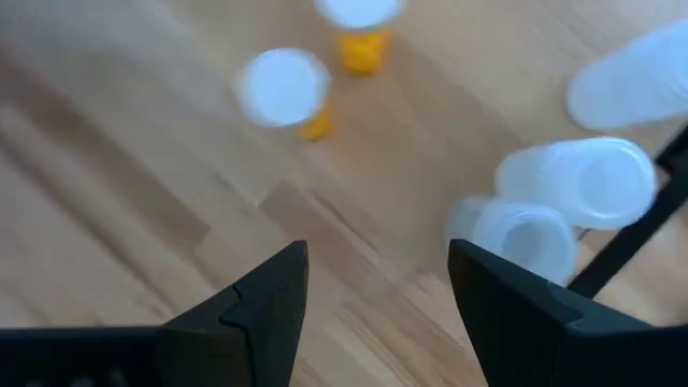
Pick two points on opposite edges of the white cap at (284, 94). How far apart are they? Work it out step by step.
True size: about 2.6 cm
Edges: (284, 48), (284, 126)
Apparent size = 126 - 48 = 78 px
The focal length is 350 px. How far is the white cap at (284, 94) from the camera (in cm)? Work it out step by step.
Depth = focal length * true size / apparent size = 350 * 2.6 / 78 = 11.7 cm
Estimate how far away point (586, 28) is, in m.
0.171
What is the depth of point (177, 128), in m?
0.331
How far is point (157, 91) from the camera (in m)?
0.330
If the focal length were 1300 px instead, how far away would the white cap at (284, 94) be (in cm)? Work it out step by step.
Depth = focal length * true size / apparent size = 1300 * 2.6 / 78 = 43.3 cm
